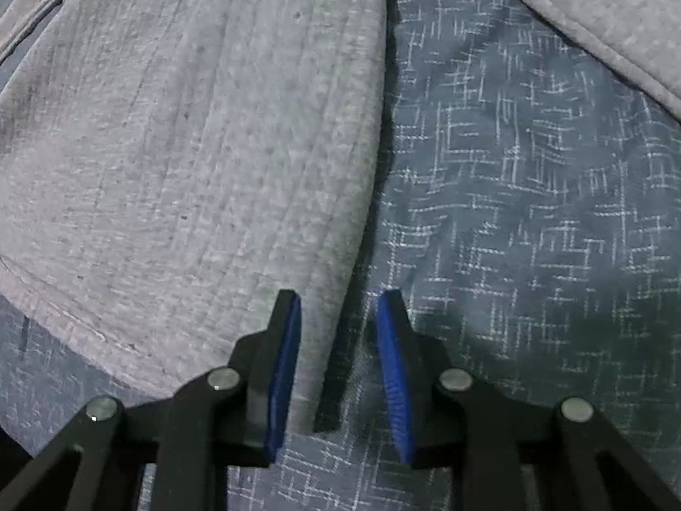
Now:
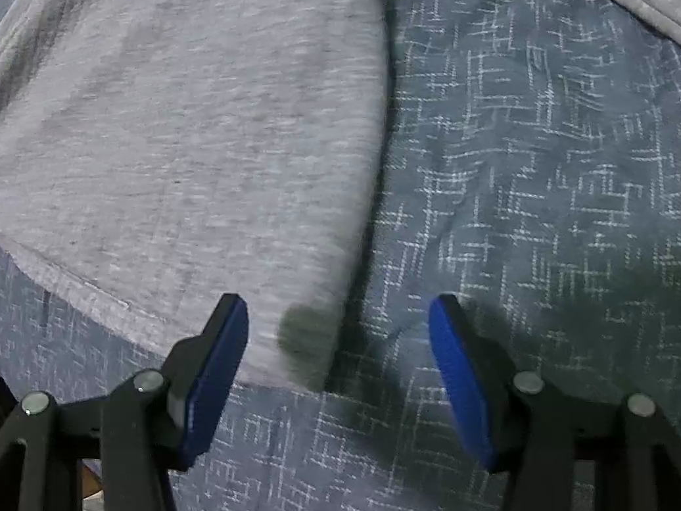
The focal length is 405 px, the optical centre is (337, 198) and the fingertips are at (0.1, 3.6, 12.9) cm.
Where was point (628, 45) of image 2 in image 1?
[599, 97]
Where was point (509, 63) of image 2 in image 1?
[477, 117]
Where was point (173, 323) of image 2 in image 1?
[151, 359]
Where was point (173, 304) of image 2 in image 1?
[159, 341]
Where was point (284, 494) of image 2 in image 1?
out of view
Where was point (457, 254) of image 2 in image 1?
[417, 306]
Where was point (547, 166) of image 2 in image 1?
[509, 221]
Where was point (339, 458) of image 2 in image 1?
[304, 492]
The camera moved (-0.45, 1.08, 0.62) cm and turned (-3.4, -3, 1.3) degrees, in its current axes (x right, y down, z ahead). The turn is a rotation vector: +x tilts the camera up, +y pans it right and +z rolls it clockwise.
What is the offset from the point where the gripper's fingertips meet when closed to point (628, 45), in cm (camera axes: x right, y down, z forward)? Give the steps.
In image 1: (599, 97)
Lens distortion: too large to triangulate
Depth by eye ~ 13.5 cm
Right of the camera ~ 12.9 cm
Down from the camera ~ -6.8 cm
Offset = (right, down, depth) - fingertips = (12.9, -6.8, 13.5) - (0.1, 3.6, 12.9) = (12.8, -10.4, 0.6) cm
Is that point where the fingertips would close? no
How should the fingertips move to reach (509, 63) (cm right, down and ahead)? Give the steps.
In image 1: (477, 117)
Lens distortion: too large to triangulate
Depth by eye ~ 15.7 cm
Right of the camera ~ 7.4 cm
Down from the camera ~ -5.9 cm
Offset = (right, down, depth) - fingertips = (7.4, -5.9, 15.7) - (0.1, 3.6, 12.9) = (7.3, -9.5, 2.8) cm
Is that point where the fingertips would close? no
